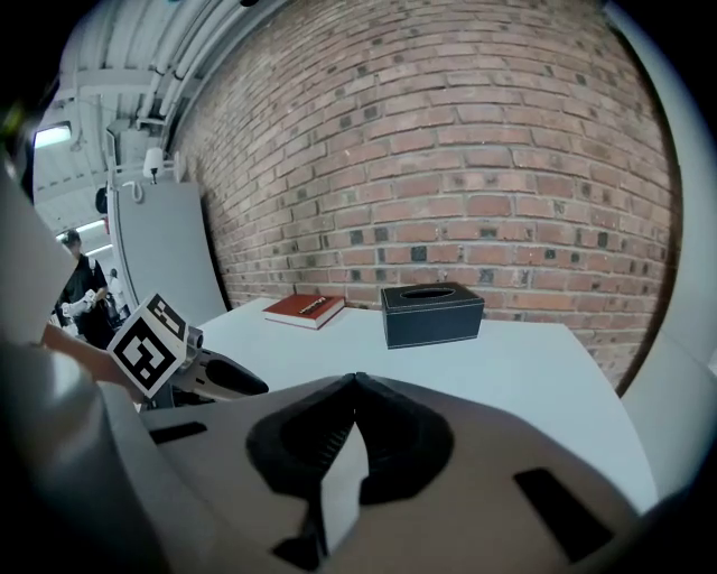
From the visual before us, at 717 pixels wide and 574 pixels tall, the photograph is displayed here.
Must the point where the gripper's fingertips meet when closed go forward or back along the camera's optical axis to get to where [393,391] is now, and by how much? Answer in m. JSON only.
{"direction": "back", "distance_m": 0.028}

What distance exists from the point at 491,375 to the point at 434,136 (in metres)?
0.518

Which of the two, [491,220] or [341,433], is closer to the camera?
[341,433]

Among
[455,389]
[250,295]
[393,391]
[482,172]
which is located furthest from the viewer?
[250,295]

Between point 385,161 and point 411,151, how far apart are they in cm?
7.0

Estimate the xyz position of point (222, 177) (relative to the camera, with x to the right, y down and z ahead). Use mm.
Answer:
(-733, -587, 660)

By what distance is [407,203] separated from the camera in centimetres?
39.4

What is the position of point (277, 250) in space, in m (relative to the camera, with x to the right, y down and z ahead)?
(-0.334, -0.150, 0.638)

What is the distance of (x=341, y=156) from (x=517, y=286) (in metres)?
0.591

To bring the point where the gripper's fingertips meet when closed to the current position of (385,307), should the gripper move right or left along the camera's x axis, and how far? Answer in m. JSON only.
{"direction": "right", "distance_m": 0.058}

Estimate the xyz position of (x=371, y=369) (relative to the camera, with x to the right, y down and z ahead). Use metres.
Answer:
(0.022, 0.151, 0.293)

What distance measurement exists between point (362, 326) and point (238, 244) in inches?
30.77

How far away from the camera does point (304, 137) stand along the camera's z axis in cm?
42.9

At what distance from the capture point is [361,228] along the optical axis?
0.468 metres

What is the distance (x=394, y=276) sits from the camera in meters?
0.474

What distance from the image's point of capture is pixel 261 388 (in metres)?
0.200

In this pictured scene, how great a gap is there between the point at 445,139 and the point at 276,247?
2.178 ft

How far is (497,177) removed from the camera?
281mm

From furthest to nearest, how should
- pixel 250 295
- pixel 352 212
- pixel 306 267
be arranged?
1. pixel 250 295
2. pixel 306 267
3. pixel 352 212

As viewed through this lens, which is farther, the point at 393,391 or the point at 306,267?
the point at 306,267

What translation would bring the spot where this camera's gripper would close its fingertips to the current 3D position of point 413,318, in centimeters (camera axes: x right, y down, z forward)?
(11.0, 0.6, 20.1)

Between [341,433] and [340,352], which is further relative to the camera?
[340,352]

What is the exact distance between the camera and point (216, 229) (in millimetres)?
816

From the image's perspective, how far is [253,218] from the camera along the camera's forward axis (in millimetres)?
641

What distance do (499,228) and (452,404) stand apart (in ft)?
1.406

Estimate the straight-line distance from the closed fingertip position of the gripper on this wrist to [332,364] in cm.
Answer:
23.8

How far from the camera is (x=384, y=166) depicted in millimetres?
381
